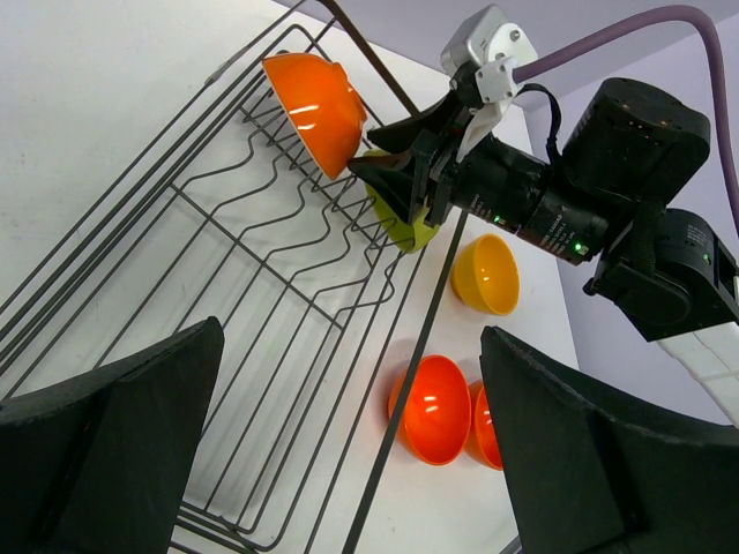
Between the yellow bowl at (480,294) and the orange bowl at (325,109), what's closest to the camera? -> the orange bowl
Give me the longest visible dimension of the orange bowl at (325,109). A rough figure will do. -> 0.09 metres
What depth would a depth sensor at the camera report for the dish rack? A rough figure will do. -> 0.41 metres
